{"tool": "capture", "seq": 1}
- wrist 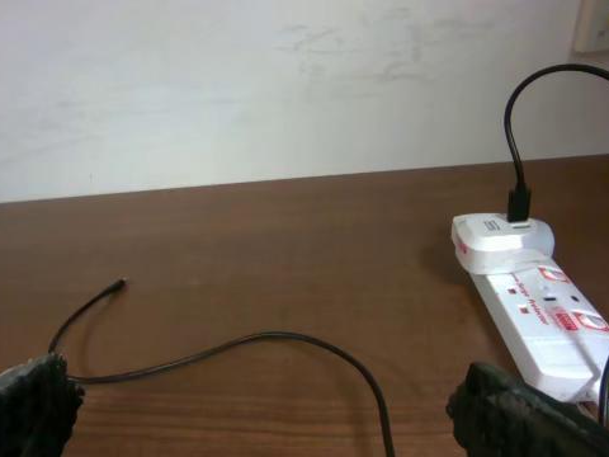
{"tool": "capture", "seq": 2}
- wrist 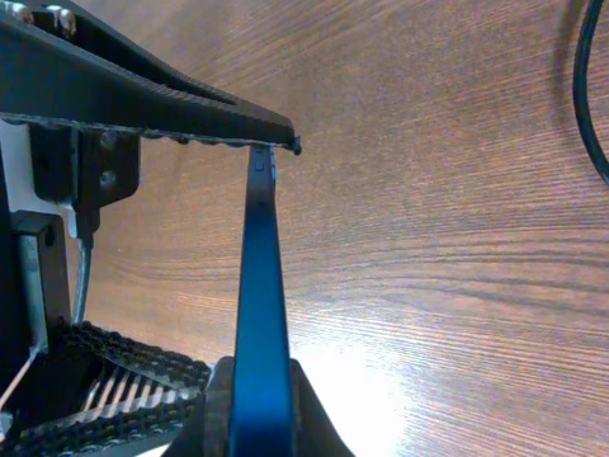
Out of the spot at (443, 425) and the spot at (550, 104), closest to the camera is the spot at (550, 104).
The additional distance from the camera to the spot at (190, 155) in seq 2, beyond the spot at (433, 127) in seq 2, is 16.7 centimetres.
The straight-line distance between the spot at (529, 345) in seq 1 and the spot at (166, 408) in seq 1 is 25.3 centimetres.
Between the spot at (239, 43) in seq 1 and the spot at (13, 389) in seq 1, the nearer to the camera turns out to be the spot at (13, 389) in seq 1.
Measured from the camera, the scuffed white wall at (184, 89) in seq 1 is 56.2 centimetres away.
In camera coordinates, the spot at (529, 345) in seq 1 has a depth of 28.7 centimetres.
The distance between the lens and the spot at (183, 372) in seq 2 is 14.8 centimetres.
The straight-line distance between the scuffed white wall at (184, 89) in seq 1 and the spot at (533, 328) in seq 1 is 49.5 centimetres.
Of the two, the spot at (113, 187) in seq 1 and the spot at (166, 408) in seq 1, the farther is the spot at (113, 187) in seq 1.
